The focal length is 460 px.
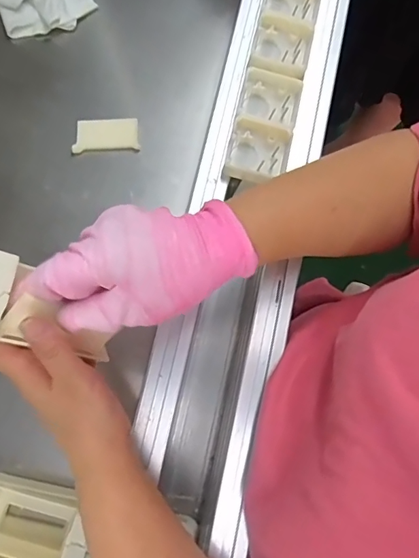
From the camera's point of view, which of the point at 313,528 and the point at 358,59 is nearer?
the point at 313,528

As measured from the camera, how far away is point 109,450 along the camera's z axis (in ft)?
0.931

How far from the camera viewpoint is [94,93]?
0.577m

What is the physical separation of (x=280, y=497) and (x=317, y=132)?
303 mm

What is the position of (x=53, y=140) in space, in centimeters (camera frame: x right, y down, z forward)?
(-19.0, -16.9, 54.4)

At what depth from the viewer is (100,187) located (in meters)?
0.538

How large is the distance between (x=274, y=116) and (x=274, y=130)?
0.060 feet

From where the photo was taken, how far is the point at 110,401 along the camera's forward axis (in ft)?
0.960

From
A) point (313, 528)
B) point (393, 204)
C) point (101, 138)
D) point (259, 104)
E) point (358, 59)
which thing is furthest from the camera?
point (358, 59)

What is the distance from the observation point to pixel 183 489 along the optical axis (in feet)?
1.531

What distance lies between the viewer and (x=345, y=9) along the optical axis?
1.502 ft

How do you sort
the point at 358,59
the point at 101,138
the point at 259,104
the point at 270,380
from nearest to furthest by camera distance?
the point at 270,380
the point at 259,104
the point at 101,138
the point at 358,59

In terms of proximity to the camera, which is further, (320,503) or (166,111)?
(166,111)

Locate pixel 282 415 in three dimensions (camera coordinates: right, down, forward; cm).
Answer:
(5.1, 9.6, 33.2)

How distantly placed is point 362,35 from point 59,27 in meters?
0.805

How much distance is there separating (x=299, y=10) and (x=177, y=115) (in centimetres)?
18.4

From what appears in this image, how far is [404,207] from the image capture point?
0.332 metres

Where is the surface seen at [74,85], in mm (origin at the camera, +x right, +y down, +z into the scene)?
(-175, -252, 580)

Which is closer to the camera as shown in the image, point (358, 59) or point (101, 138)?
point (101, 138)

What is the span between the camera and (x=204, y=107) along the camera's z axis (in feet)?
1.825

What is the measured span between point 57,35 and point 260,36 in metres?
0.306

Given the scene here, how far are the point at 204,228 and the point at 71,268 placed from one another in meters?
0.085

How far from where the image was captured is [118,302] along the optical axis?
265mm
